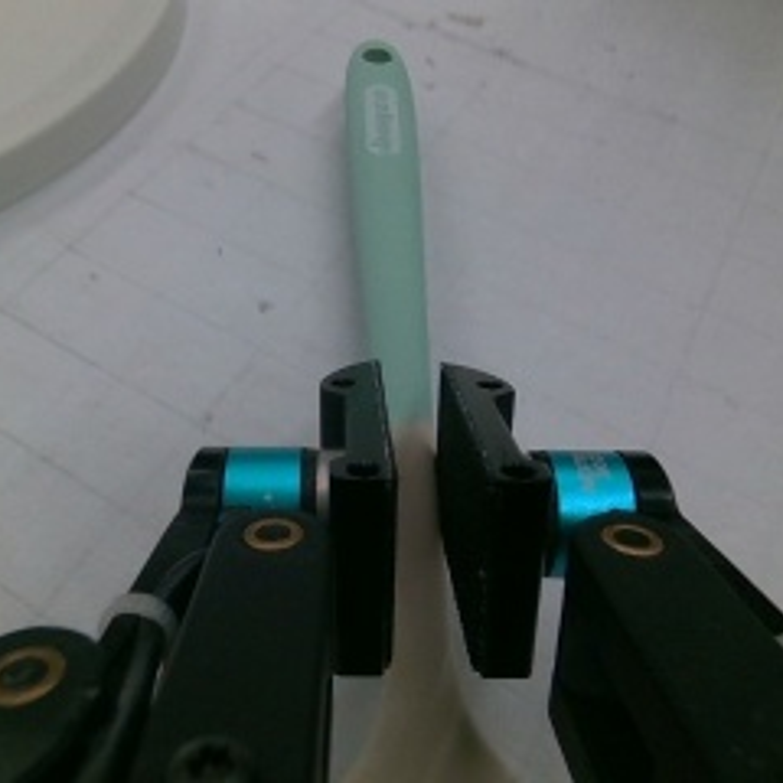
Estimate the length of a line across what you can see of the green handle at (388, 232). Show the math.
Real size: about 1.3 cm
Endpoints: (353, 235), (421, 231)
Size in the image = sqrt((421 - 353)^2 + (235 - 231)^2) = 68 px
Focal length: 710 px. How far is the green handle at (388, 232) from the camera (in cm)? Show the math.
Distance from the camera = focal length * real size / size in the image = 710 * 1.3 / 68 = 13.6 cm
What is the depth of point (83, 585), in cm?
10.9
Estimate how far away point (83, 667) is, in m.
0.06
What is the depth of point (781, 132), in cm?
18.2
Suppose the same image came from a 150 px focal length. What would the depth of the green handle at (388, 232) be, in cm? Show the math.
Distance from the camera = focal length * real size / size in the image = 150 * 1.3 / 68 = 2.9 cm
